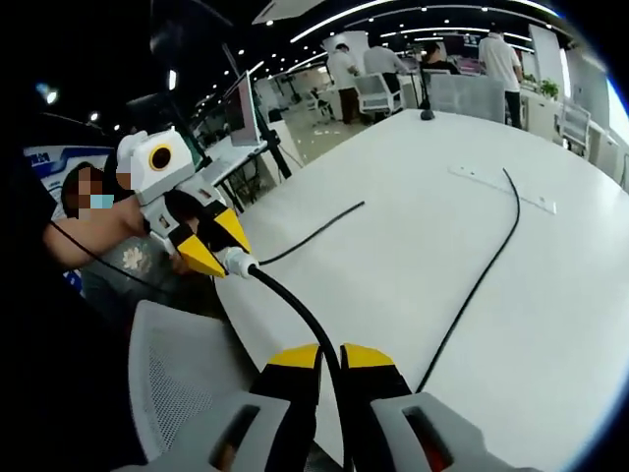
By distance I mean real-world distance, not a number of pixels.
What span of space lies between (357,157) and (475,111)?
2.530 feet

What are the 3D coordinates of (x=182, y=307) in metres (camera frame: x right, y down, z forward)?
(-0.498, 0.224, 0.590)

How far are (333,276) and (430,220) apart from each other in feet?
0.677

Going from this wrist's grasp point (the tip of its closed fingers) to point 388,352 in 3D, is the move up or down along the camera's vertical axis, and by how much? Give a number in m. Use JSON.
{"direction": "down", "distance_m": 0.074}

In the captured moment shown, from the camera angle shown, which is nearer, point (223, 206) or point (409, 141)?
point (223, 206)

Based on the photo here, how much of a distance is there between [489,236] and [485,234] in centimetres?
1.0

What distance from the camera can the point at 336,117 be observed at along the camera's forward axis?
12.437 ft

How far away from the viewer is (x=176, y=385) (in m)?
0.182

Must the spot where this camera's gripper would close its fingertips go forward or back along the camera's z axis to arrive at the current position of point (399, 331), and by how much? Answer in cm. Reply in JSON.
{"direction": "forward", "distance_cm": 11.4}

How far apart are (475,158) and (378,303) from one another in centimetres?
49.7

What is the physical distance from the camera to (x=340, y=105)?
131.25 inches

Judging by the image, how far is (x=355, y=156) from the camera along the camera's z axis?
2.057ft

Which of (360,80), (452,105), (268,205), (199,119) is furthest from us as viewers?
(199,119)

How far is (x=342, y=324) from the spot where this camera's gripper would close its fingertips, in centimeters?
16.0

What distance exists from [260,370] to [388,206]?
382 millimetres

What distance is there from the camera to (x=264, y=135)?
2.132ft

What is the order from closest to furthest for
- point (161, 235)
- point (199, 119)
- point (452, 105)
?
point (161, 235) < point (452, 105) < point (199, 119)

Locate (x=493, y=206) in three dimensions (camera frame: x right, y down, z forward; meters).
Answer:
(0.343, -0.074, 0.309)

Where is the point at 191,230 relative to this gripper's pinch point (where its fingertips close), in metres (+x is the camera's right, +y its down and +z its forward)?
(-0.125, -0.074, 0.038)

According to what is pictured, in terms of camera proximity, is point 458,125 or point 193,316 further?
point 458,125

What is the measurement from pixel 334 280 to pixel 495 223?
0.318 metres

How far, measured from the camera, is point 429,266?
0.942 ft

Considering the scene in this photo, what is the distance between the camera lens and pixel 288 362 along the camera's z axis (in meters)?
0.079

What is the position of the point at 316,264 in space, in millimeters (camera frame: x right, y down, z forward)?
(-11, 36, 369)

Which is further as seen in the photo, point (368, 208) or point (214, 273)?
point (368, 208)

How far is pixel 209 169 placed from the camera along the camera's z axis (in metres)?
0.630

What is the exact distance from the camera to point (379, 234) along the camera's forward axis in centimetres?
36.7
